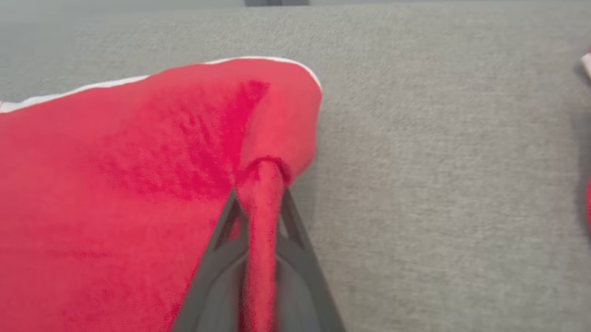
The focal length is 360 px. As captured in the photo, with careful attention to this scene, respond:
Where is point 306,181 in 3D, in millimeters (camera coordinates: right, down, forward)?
(4, 7, 160)

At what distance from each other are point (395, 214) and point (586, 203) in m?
0.067

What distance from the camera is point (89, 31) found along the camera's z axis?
26.6cm

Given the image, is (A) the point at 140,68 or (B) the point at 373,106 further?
(A) the point at 140,68

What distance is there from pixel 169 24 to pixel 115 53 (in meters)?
0.044

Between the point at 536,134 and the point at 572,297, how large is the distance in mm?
68

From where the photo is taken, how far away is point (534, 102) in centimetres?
17.4

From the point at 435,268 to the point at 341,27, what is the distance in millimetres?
153

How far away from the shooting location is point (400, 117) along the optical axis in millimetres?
176

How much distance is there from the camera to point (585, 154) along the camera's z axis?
15.6 centimetres

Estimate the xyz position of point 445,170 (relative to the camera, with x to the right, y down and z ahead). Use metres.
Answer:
(0.061, 0.002, 0.158)

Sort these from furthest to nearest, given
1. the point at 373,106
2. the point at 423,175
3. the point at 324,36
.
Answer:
the point at 324,36 → the point at 373,106 → the point at 423,175

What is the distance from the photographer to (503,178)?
0.153 meters

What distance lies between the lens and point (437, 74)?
7.53 inches

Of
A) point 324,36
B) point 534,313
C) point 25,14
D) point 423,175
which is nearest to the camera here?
point 534,313

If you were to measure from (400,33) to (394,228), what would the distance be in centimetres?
12.5

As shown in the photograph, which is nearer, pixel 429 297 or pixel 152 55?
pixel 429 297

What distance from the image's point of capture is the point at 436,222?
145mm

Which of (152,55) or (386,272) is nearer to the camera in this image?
(386,272)

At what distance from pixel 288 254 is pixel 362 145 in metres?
0.102

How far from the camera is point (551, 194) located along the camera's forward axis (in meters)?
0.147

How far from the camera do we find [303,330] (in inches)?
2.48

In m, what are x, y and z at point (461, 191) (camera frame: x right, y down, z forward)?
(0.065, 0.010, 0.152)
